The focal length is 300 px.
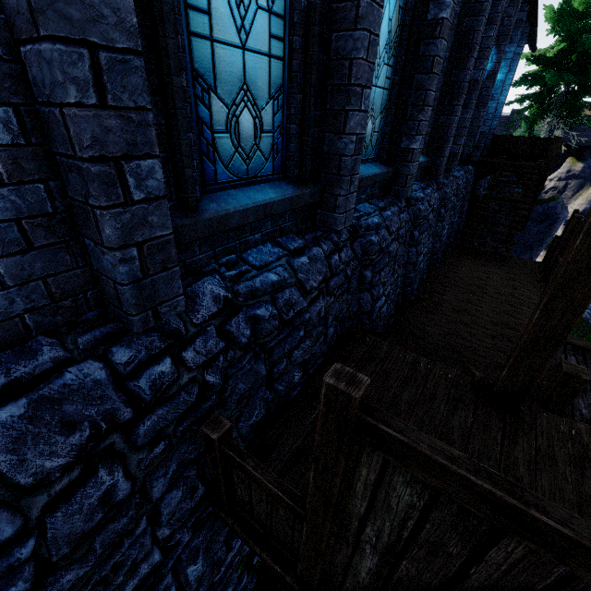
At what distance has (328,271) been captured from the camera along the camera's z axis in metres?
4.04

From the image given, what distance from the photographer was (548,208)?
16141 mm

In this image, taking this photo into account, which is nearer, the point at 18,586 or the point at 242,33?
the point at 18,586

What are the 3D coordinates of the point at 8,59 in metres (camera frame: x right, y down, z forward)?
(-1.43, -1.17, 1.47)

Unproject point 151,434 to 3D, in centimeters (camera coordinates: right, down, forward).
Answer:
(-104, 101, 214)

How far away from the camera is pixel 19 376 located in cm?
172

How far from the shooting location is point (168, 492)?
7.83 feet

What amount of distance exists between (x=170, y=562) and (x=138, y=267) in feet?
8.31

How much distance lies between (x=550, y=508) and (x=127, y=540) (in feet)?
8.56

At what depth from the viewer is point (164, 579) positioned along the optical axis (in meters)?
2.50

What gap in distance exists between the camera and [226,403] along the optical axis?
9.30 feet

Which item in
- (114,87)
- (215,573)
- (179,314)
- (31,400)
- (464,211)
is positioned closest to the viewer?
(114,87)

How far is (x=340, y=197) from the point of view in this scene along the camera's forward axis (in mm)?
4000

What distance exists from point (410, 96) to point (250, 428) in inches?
248

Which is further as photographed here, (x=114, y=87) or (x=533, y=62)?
(x=533, y=62)

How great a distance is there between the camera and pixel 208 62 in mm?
2371

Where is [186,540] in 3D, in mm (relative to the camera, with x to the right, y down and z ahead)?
(-980, 2215, 2670)

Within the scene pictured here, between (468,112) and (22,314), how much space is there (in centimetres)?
1156

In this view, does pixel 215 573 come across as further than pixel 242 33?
Yes

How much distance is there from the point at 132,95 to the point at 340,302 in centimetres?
367

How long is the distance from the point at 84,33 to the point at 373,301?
535 centimetres

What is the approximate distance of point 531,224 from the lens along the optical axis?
53.9 ft

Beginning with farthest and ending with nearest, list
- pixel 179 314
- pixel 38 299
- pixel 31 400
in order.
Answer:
pixel 179 314 > pixel 38 299 > pixel 31 400
